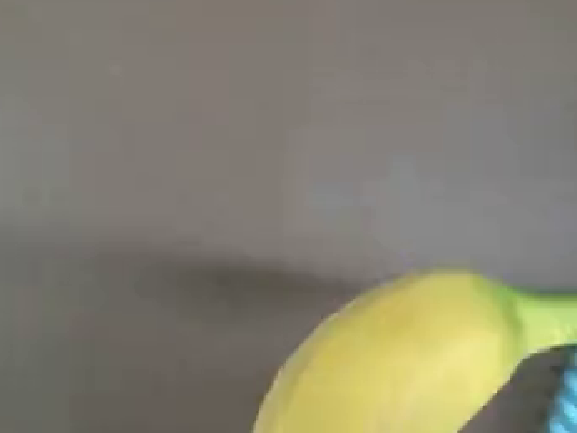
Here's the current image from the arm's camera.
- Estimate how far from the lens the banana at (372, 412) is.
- about 12.2 centimetres
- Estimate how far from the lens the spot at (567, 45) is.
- about 44.5 centimetres
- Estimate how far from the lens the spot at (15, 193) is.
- about 48.9 centimetres
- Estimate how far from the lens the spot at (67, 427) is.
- about 47.8 centimetres
